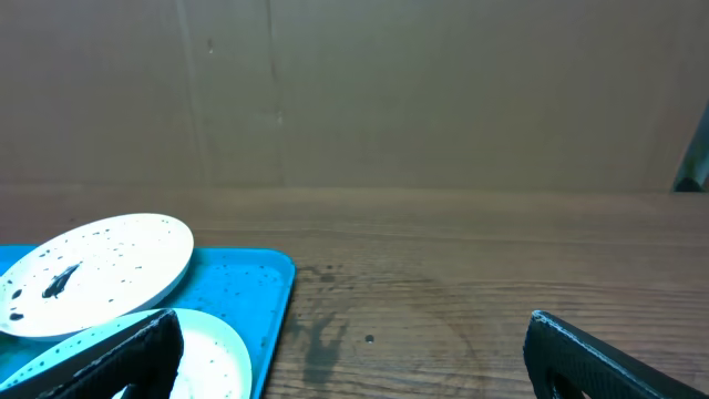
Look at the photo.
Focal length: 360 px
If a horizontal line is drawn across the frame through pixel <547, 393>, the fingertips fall above it.
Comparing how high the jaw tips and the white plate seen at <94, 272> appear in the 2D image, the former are lower.
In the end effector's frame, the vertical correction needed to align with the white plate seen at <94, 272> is 0.168 m down.
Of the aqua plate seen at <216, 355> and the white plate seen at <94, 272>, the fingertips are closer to the aqua plate.
